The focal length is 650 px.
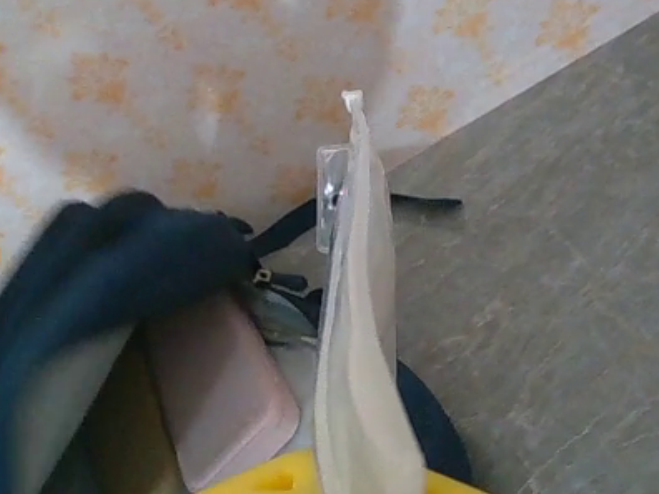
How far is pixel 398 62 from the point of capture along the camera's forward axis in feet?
1.86

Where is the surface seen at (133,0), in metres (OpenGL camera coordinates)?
(-0.152, 0.192, -0.510)

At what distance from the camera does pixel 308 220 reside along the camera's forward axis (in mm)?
635

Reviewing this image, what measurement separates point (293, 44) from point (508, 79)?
0.652 ft

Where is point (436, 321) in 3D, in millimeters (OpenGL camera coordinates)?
(80, -55, -479)

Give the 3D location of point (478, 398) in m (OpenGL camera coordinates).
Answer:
(0.097, -0.099, -0.420)

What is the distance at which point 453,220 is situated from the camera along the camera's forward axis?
1.763ft

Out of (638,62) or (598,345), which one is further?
(638,62)

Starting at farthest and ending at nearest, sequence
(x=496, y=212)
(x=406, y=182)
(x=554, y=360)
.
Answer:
(x=406, y=182), (x=496, y=212), (x=554, y=360)

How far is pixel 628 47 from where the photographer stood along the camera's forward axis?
552 millimetres

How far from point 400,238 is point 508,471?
23.1cm

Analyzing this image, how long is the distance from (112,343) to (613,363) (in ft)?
0.93

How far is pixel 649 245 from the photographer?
42.0 centimetres

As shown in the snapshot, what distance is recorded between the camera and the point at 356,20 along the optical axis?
539 mm

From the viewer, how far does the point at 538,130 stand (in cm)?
54.9

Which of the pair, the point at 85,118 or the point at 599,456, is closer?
the point at 599,456

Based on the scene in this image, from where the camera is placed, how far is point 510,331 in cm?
43.8

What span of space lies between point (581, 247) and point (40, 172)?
46.6 cm

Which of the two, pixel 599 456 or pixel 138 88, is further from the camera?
pixel 138 88

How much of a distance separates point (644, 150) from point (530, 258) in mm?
119

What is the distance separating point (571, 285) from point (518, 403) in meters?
0.09

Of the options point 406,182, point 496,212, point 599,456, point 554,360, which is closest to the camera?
point 599,456

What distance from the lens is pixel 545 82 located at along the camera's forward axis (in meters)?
0.58
